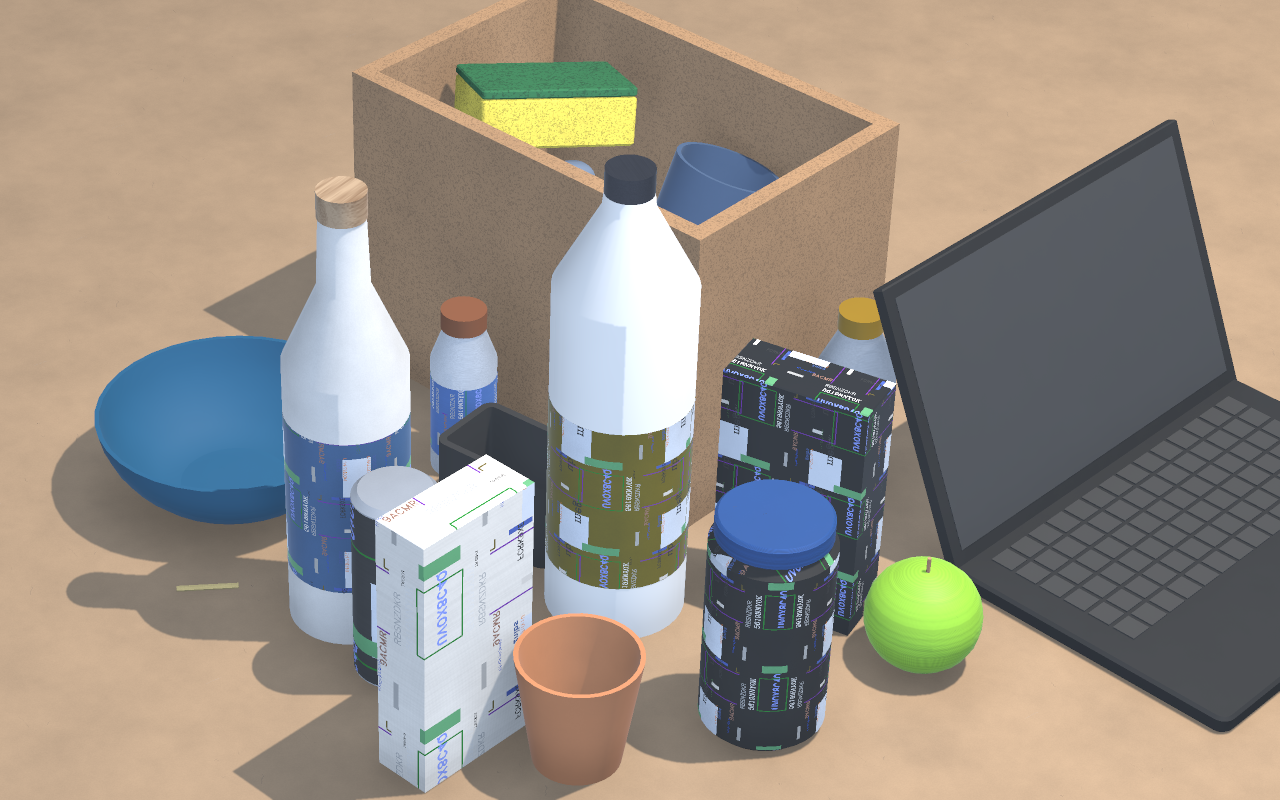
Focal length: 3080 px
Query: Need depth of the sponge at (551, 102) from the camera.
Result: It's about 6.7 ft away.
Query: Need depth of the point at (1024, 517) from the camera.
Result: It's about 6.5 ft away.
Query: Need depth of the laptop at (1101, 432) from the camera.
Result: It's about 6.7 ft away.
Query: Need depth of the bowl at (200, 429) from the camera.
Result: It's about 6.7 ft away.
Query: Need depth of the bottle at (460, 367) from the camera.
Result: It's about 6.5 ft away.
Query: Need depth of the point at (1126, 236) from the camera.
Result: It's about 6.7 ft away.
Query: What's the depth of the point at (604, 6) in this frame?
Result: It's roughly 6.9 ft from the lens.
